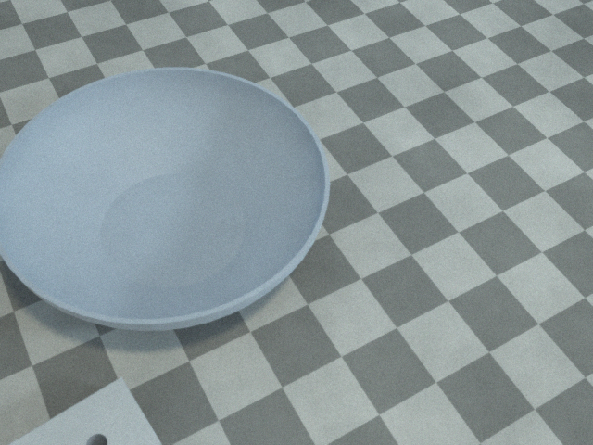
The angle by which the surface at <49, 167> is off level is 46°.
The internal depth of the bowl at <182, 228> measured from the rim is 3.4 cm.
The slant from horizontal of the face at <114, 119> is 47°.
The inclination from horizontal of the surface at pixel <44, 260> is 43°.
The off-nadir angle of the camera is 37°.
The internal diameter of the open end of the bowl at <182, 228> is 12.9 cm.
